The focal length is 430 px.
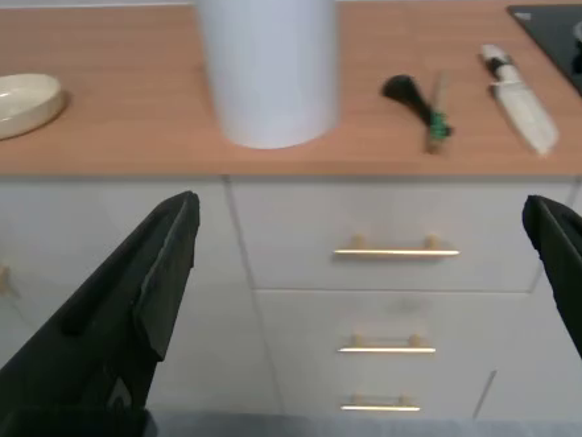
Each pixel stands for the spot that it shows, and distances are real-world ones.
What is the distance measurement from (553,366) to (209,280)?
20.36 inches

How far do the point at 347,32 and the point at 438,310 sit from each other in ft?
1.362

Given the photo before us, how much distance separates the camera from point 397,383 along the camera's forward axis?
69.5cm

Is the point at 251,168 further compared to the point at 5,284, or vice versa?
the point at 5,284

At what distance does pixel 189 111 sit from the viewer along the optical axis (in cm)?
45.6

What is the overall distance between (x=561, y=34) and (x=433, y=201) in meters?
0.371

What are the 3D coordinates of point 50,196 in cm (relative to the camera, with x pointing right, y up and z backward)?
(-24.7, 2.3, -47.3)

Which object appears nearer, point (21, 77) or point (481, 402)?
point (21, 77)

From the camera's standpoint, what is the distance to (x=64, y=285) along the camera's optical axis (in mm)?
593

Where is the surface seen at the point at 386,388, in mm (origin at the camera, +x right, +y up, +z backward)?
(161, -287, -715)

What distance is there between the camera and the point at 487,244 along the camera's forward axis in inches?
17.62

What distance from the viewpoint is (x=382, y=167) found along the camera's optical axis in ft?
1.253

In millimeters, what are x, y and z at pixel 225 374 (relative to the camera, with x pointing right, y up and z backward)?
(-108, -259, -732)

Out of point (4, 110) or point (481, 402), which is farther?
point (481, 402)

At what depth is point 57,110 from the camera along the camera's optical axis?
48.2 cm

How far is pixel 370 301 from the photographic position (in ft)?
1.776

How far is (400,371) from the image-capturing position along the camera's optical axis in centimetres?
66.5

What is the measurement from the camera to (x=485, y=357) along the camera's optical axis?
60.9 centimetres

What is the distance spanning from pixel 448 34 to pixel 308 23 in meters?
0.340

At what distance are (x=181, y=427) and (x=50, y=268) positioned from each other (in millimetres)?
514

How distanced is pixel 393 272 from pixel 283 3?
30.9cm
